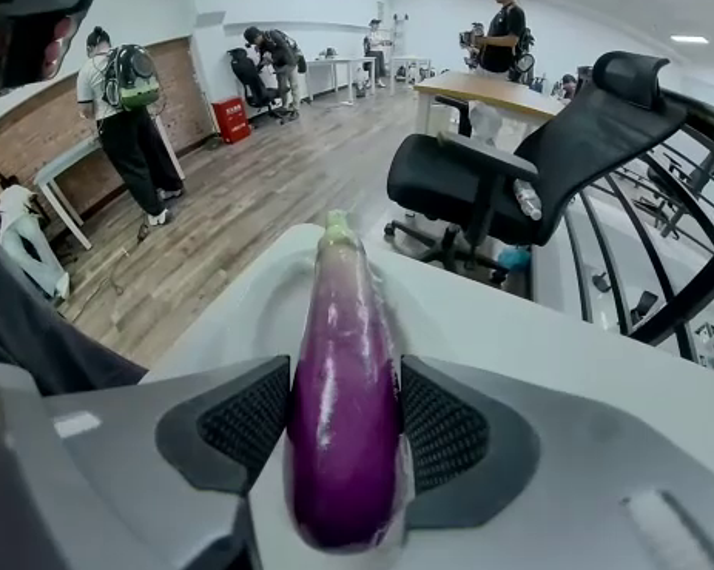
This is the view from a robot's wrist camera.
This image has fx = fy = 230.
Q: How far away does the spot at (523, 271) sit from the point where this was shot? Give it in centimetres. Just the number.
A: 114
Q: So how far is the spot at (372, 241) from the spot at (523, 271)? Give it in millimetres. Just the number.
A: 877
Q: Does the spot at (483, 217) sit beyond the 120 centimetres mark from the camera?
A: no
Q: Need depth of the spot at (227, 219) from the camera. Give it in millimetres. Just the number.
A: 1446
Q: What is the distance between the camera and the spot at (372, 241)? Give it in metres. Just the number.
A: 1.32
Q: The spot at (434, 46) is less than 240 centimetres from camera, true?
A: no
